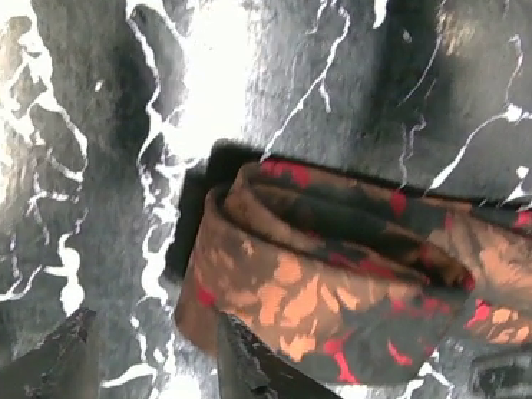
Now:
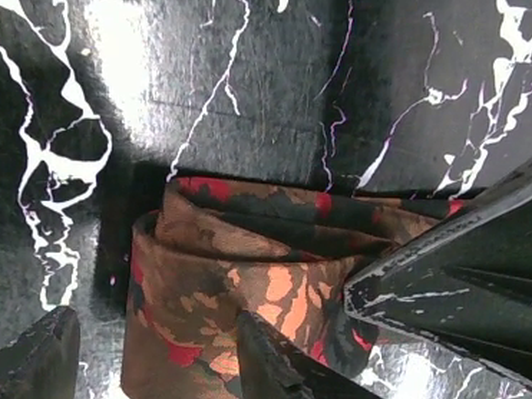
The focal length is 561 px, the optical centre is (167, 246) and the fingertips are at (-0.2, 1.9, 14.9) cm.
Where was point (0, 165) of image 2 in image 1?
[127, 132]
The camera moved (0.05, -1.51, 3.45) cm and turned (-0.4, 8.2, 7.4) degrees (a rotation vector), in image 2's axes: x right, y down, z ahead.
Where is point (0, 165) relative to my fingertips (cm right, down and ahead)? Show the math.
Match in image 1: (127, 132)
Lens distortion: small
With the camera's turn undone = (127, 132) rotated by (0.4, -8.2, -7.4) degrees = (30, 137)
Shift in x = 30 - 0 = 30 px
Pixels from centre = 30 - 167 = -137 px
Depth = (focal length * move right - pixels from centre * move ahead) / shift = (561 * 0.05 - (-137) * 3.45) / 30 = (28.05 - (-472.65)) / 30 = 500.7 / 30 = 16.7 cm
Right of the camera = (x - centre x) * depth / focal length = (0 - 167) * 16.7 / 561 = -5.0 cm
Down from the camera = (y - centre y) * depth / focal length = (165 - 246) * 16.7 / 561 = -2.4 cm
Offset = (right, down, depth) - fingertips = (-5.0, -2.4, 16.7) - (-0.2, 1.9, 14.9) = (-4.8, -4.3, 1.8) cm
Would the fingertips close on that exact spot? no
